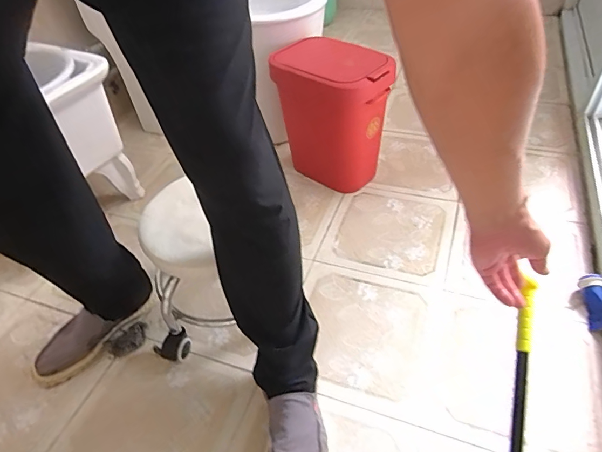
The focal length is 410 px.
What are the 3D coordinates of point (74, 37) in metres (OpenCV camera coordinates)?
(-0.672, -0.558, 1.238)

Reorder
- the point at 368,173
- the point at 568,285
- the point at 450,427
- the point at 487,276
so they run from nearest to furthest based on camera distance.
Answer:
the point at 487,276
the point at 450,427
the point at 568,285
the point at 368,173

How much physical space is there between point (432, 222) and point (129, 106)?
1.076m

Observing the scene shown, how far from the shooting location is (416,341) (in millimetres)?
808

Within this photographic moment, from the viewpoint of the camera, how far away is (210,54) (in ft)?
1.359

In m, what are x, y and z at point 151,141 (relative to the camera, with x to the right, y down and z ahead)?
(-0.514, -0.289, 1.431)

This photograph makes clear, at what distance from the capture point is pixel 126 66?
1.296 meters

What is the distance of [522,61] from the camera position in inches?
11.21

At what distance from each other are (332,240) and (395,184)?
0.289m

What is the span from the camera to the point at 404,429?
0.691m

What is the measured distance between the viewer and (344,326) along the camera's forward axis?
852 millimetres

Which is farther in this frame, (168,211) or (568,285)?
(568,285)

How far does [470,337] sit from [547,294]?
234mm

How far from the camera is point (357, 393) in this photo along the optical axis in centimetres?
74.2

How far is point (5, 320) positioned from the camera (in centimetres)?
93.4

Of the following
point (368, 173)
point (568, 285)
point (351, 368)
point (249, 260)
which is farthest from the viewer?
point (368, 173)

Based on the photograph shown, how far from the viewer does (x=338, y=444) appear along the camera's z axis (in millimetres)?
683

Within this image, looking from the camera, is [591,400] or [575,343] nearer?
[591,400]

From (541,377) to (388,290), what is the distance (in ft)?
1.064

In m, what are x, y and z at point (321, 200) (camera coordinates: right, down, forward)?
(0.056, -0.070, 1.124)

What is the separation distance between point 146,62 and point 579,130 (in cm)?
129.2

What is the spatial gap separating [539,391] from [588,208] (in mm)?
508

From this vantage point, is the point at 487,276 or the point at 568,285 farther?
the point at 568,285
